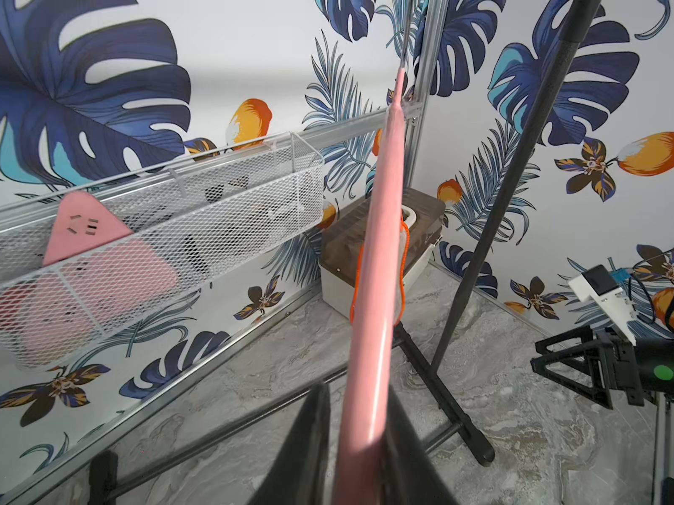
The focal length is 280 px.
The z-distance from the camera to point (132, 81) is 34 centimeters.
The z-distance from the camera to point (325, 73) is 52 centimeters.
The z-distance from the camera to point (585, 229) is 59 centimeters.
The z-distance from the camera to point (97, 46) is 31 centimeters.
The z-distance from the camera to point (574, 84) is 50 centimeters.
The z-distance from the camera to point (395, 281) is 8 centimeters.
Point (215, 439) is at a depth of 52 centimeters.
